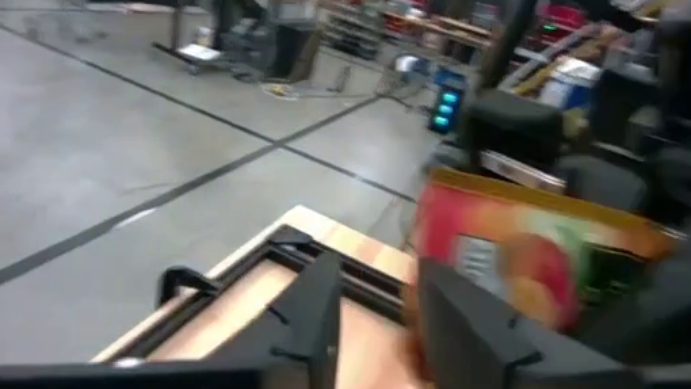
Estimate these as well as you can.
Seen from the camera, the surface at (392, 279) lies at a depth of 70.0 centimetres.
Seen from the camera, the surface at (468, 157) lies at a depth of 21.4 centimetres.
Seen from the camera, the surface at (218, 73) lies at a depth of 423.7 centimetres.
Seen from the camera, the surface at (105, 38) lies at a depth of 432.4 centimetres.
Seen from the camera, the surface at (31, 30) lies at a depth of 405.7 centimetres.
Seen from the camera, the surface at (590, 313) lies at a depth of 12.7 centimetres.
